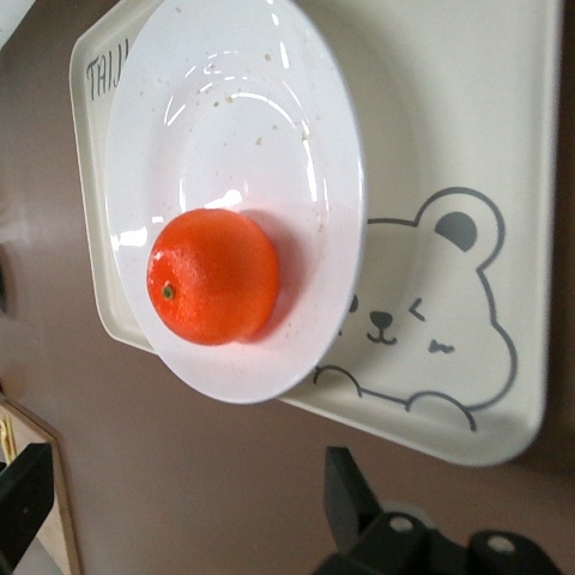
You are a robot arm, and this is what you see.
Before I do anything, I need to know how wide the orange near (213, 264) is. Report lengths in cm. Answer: The orange near (213, 264): about 7.0 cm.
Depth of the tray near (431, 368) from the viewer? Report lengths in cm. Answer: The depth is 20.3 cm.
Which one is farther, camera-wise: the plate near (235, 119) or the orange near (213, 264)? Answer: My answer is the plate.
